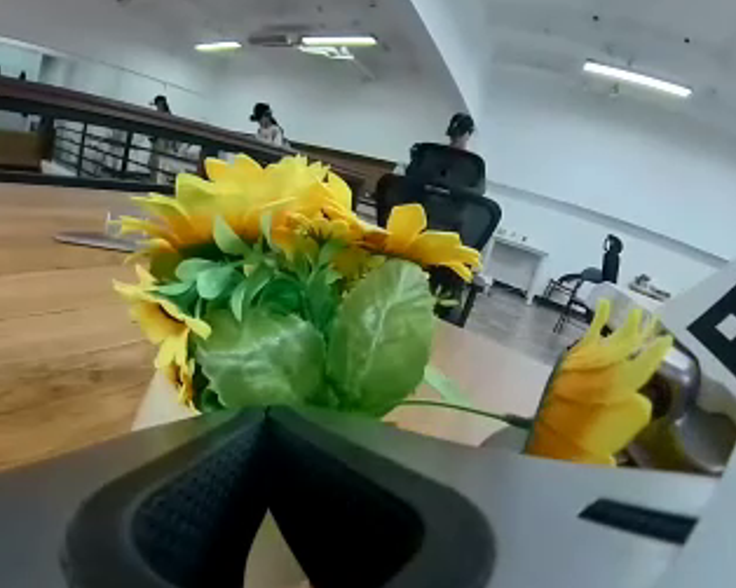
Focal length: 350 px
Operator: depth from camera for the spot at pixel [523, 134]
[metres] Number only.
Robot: 4.71
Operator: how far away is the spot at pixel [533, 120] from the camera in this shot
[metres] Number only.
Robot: 4.64
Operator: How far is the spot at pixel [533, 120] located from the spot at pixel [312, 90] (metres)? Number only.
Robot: 3.28
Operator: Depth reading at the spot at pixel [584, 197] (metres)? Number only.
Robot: 4.76
